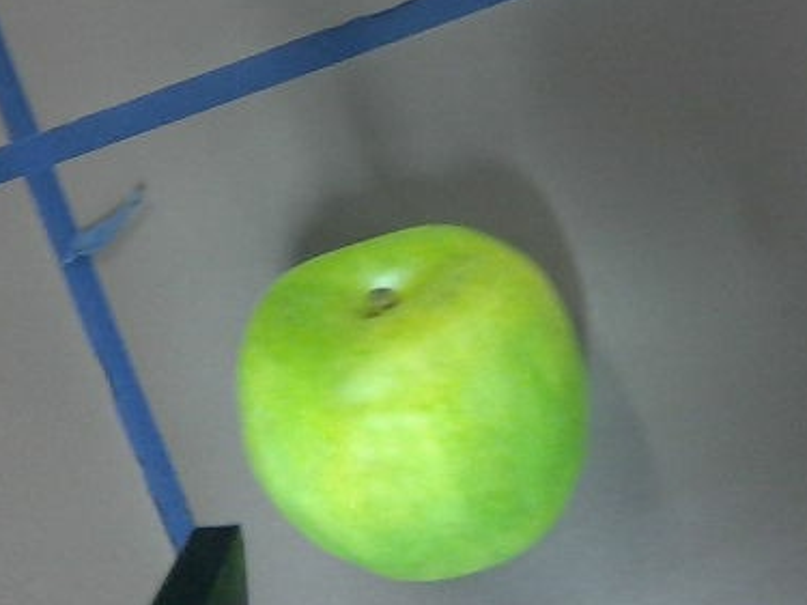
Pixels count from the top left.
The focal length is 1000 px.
Prompt: Width of the green apple please.
Response: ~3.2 inches.

